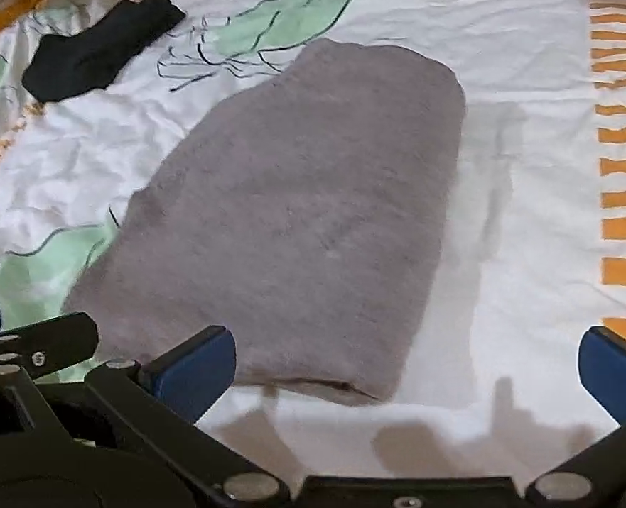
Pick the nearer of the spot at pixel (31, 465) and the spot at pixel (460, 12).
The spot at pixel (31, 465).
Which is further into the scene, the spot at pixel (354, 142) or the spot at pixel (305, 321)?
The spot at pixel (354, 142).
Depth ordering question: the spot at pixel (568, 406) in front of the spot at pixel (435, 320) relative to the camera?
Yep.
dist the spot at pixel (568, 406) to the spot at pixel (305, 321)?
~121mm.
Camera-to-spot at pixel (80, 37) range?
~764mm.
I need the actual distance from the spot at pixel (31, 465) to the spot at pixel (460, 12), not the on-screen one.
~526mm.
Length of the straight line joining the spot at pixel (354, 142) and the spot at pixel (80, 37)?
~695mm.
